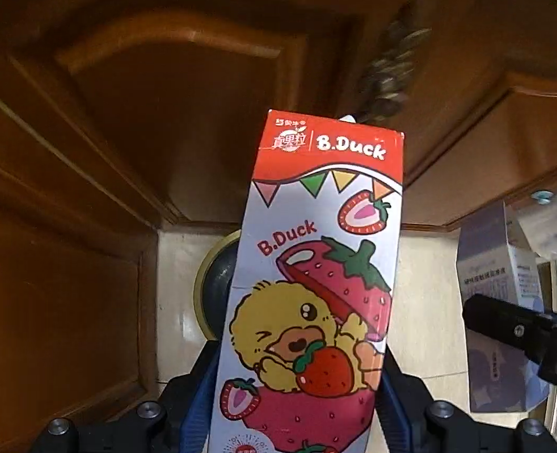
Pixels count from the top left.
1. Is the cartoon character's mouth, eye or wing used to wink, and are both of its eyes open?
One eye is shut in a wink
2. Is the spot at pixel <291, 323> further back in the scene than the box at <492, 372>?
Nope.
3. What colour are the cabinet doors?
Brown
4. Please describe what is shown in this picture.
A gripper holds a carton decorated with a cartoon duck and strawberries in front of brown wooden cabinet doors, with another box and a round dark object visible nearby.
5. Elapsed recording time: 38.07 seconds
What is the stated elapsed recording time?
The stated elapsed recording time is 38.07 seconds.
